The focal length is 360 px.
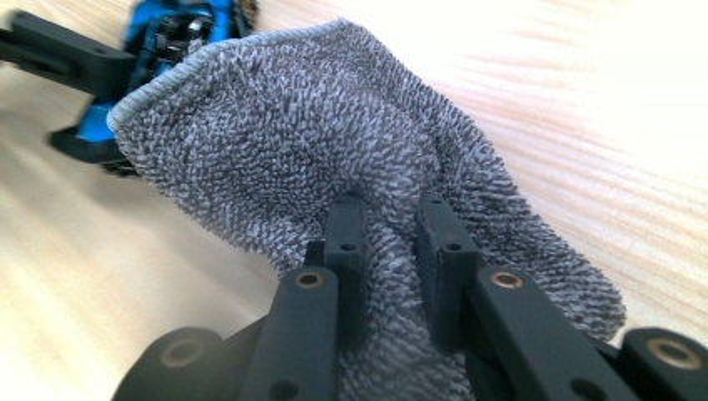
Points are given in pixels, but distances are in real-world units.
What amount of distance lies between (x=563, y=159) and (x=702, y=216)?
48mm

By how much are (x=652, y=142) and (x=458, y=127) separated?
3.61 inches

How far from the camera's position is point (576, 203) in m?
0.137

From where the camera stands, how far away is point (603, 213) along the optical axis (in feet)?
0.438

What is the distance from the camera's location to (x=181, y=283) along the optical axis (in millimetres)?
146

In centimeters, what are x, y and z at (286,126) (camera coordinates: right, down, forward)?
(-1.8, -1.9, 9.6)

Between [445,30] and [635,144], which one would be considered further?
[445,30]

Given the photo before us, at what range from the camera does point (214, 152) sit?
0.094 meters

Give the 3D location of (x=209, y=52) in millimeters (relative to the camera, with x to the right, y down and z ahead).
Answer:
(-39, -40, 98)

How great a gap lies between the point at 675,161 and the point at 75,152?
23.6 centimetres

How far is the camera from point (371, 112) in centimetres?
9.8

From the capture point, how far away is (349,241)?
0.076 m

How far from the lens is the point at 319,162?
0.317 feet

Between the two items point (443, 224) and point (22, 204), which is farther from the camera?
point (22, 204)

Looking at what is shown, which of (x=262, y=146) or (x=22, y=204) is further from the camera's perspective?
(x=22, y=204)

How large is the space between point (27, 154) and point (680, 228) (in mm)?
305

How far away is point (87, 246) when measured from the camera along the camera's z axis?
0.161 meters
